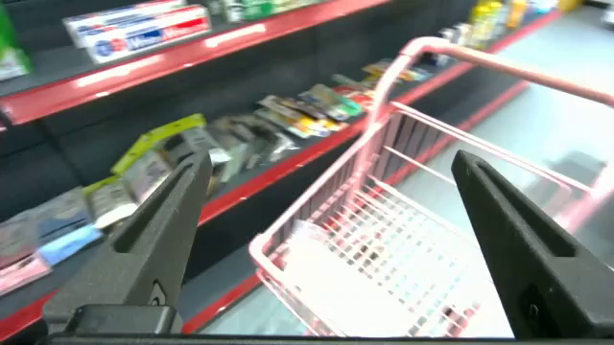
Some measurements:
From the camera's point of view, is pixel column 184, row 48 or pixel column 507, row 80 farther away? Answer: Pixel column 507, row 80
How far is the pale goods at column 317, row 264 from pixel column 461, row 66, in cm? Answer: Around 124.7 cm
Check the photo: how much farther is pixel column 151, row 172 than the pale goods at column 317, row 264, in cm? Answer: Around 39.5 cm
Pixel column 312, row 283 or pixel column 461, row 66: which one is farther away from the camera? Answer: Pixel column 461, row 66
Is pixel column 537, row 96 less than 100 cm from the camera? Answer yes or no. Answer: No
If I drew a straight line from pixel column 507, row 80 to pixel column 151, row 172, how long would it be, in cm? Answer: Around 195.6 cm
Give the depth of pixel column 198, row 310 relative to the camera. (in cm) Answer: Around 104.4 cm
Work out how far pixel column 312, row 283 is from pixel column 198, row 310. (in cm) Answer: Around 76.9 cm
